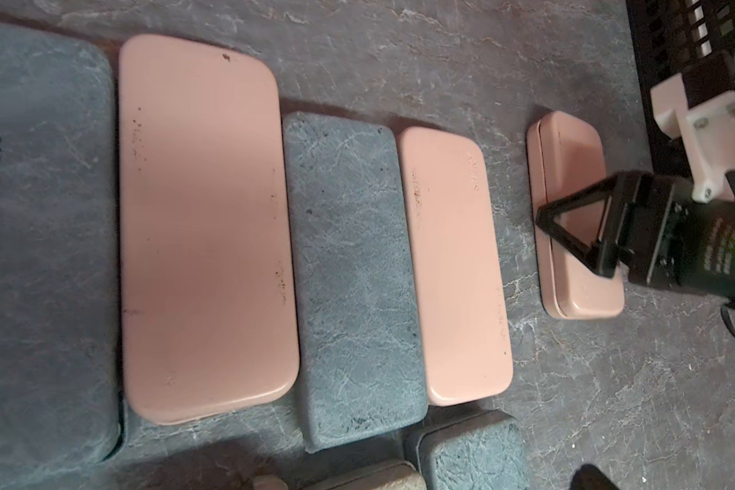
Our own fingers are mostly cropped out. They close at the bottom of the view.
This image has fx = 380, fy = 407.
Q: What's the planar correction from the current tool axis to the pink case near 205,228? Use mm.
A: 94 millimetres to the left, 26 millimetres up
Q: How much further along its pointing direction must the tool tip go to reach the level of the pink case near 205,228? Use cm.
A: around 9.8 centimetres
